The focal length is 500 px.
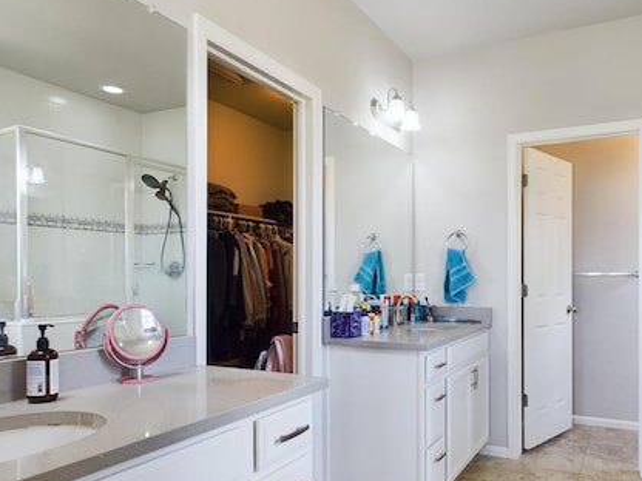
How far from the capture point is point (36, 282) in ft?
4.50

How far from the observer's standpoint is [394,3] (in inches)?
113

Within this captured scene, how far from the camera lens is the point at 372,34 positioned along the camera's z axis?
121 inches

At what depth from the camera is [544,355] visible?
3245 millimetres

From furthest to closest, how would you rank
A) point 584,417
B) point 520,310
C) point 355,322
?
point 584,417, point 520,310, point 355,322

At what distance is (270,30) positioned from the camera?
2.22 m

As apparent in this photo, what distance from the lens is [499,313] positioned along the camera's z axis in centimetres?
313

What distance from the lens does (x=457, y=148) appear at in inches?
132

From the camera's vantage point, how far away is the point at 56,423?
1160mm

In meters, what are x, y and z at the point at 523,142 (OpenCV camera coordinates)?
(1.30, -0.62, 3.14)

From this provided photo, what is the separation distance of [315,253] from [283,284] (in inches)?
50.3

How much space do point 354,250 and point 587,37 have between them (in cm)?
195

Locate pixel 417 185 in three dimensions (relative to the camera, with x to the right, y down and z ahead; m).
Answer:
(0.68, -0.38, 3.48)

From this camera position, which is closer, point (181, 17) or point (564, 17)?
point (181, 17)

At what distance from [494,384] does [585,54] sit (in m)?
2.14

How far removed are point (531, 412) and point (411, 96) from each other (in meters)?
2.31

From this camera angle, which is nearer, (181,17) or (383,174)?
(181,17)

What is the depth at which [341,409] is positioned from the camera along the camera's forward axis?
241cm

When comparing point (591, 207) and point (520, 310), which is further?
point (591, 207)

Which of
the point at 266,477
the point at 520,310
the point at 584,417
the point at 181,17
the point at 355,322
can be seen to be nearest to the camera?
the point at 266,477

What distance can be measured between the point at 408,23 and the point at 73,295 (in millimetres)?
2487

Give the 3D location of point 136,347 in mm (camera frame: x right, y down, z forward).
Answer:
(-526, 314, 1490)

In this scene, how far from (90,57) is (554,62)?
106 inches
